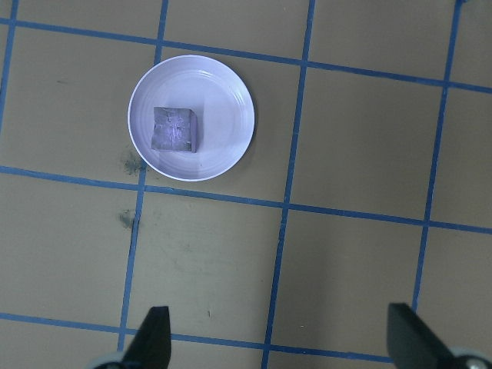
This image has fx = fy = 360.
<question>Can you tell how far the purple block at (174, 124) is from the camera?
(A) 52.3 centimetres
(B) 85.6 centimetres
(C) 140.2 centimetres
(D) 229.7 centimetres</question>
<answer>A</answer>
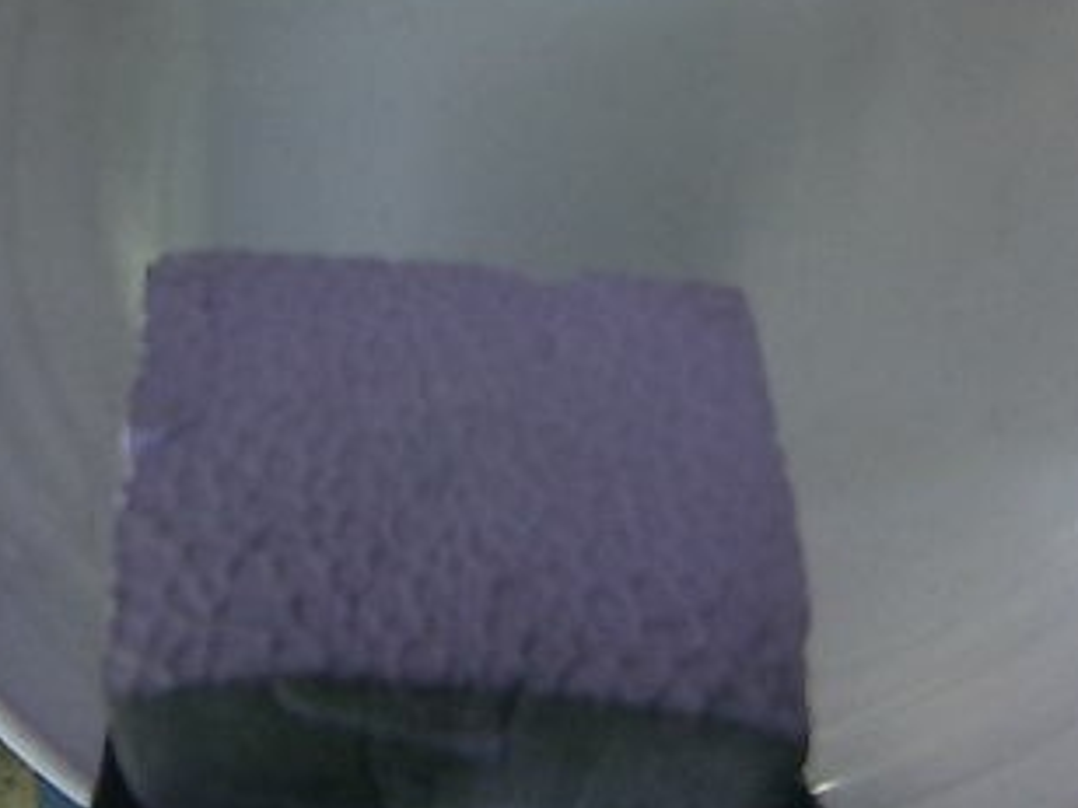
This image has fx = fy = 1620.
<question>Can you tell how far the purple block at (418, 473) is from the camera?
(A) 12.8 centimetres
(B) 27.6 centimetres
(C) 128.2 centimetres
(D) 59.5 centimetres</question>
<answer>A</answer>
